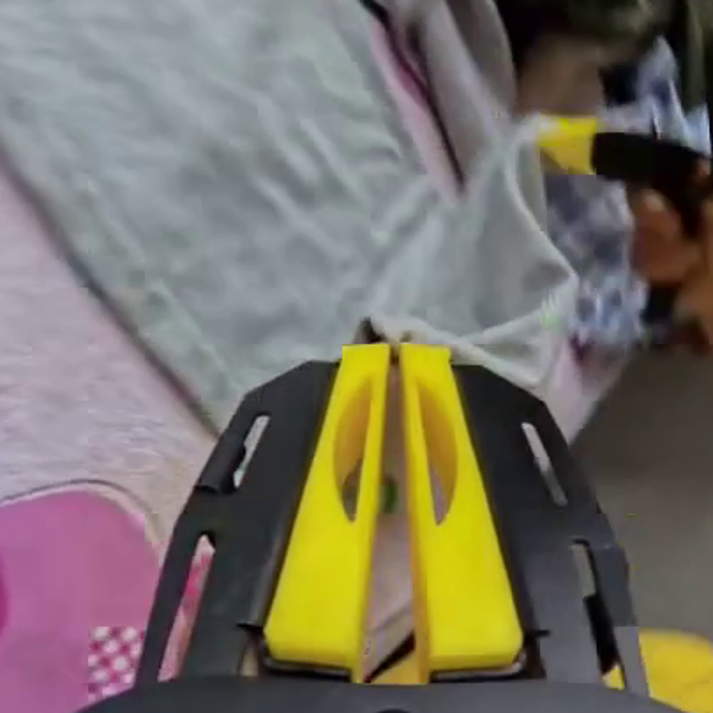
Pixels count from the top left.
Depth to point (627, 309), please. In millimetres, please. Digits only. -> 539
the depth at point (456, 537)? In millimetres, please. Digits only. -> 77
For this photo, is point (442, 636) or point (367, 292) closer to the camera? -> point (442, 636)
